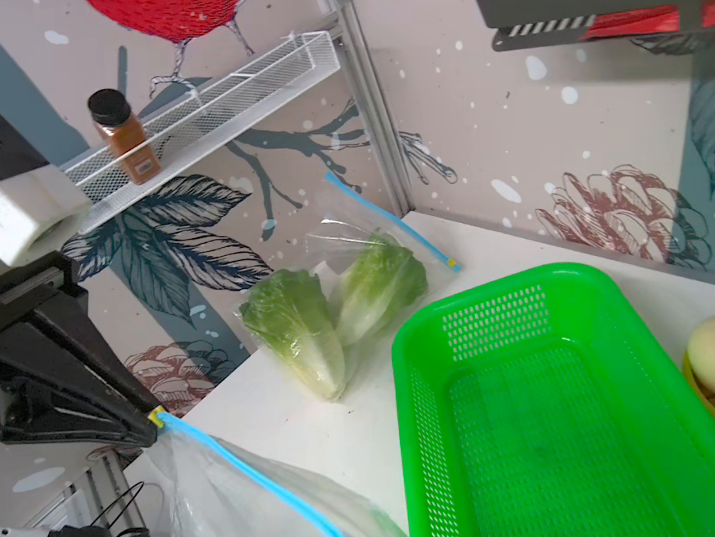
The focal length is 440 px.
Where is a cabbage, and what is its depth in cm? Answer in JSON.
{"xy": [283, 311], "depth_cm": 62.2}
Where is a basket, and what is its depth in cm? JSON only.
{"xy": [595, 520], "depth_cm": 43.4}
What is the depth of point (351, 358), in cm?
68.9
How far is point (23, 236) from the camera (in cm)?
17.1
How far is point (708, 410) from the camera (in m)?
0.404
